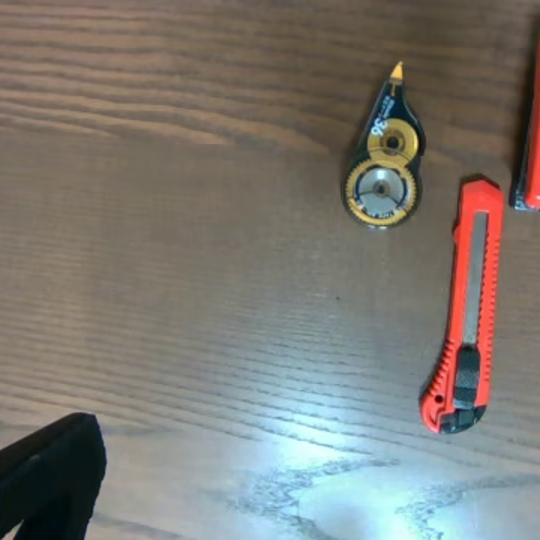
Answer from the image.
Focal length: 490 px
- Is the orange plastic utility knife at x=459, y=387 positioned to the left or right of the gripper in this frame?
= right
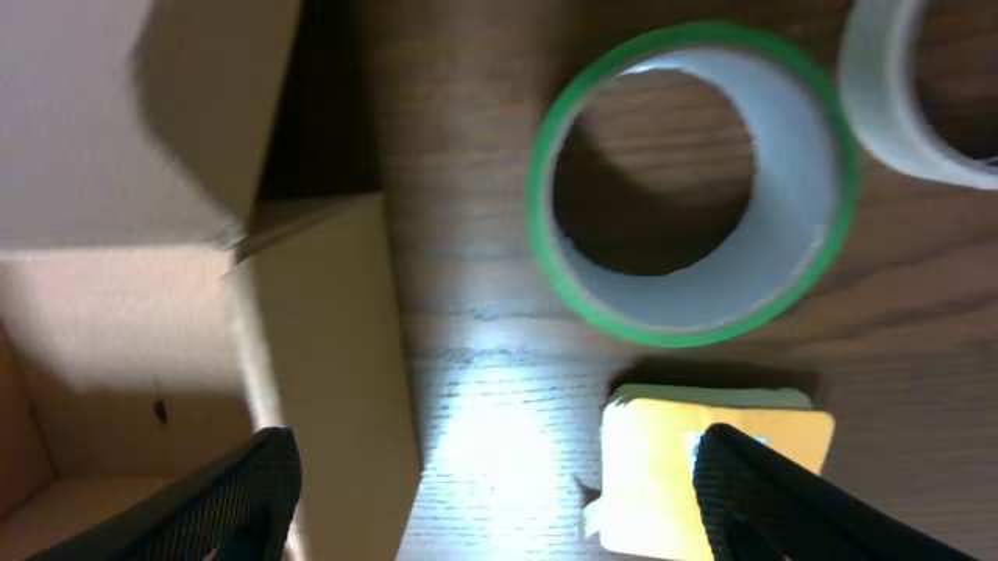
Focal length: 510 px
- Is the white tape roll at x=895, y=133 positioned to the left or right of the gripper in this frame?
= right
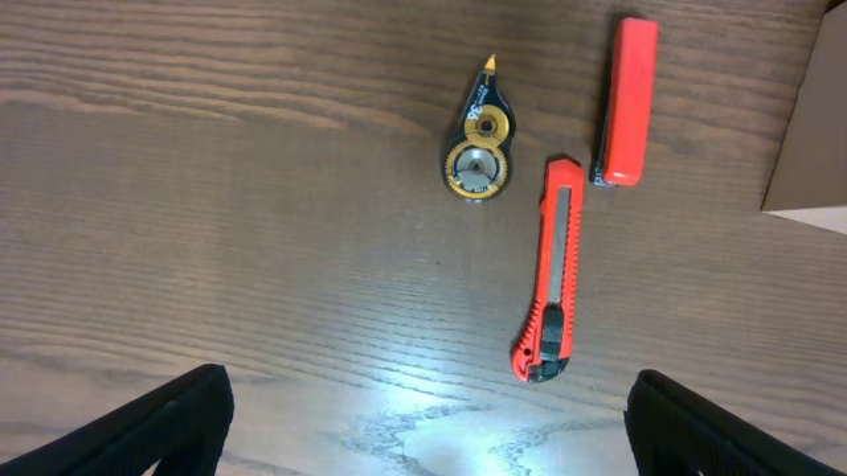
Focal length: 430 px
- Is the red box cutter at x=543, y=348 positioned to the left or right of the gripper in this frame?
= right
